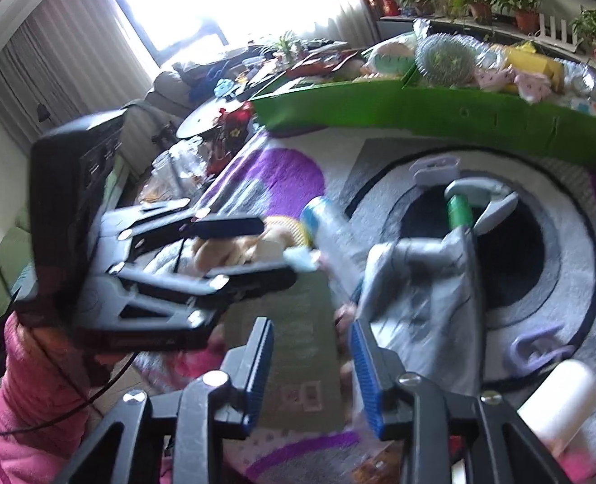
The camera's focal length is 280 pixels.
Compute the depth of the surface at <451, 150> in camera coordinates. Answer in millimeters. 264
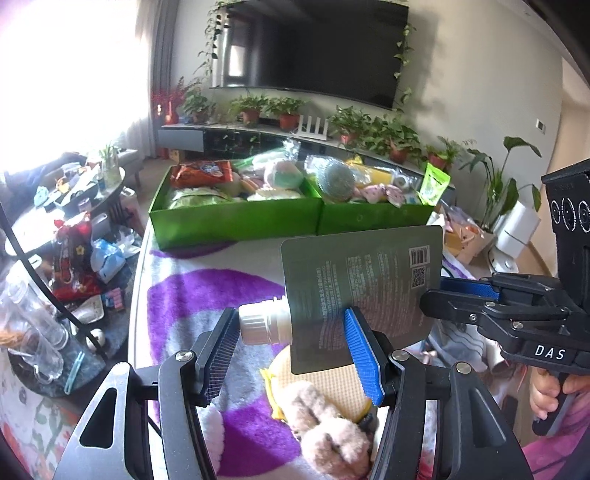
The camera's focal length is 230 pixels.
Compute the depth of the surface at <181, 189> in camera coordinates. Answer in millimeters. 349
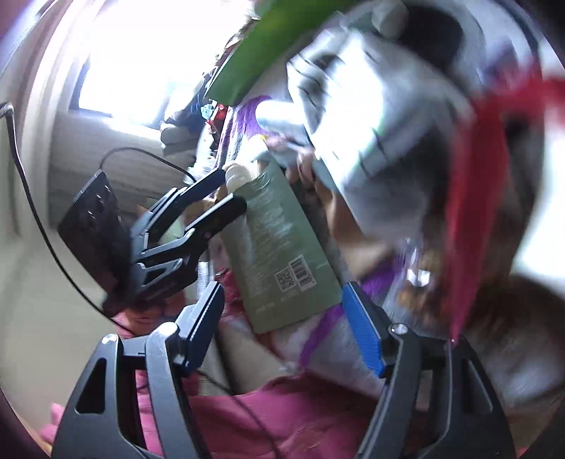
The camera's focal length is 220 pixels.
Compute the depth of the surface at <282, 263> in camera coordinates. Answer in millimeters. 166
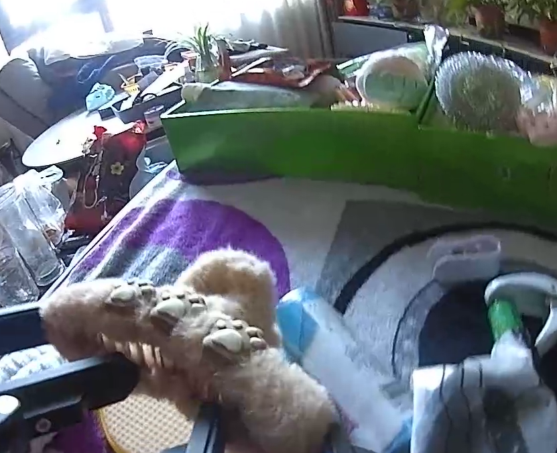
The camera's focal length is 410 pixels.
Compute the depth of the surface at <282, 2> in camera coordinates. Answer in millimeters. 2425
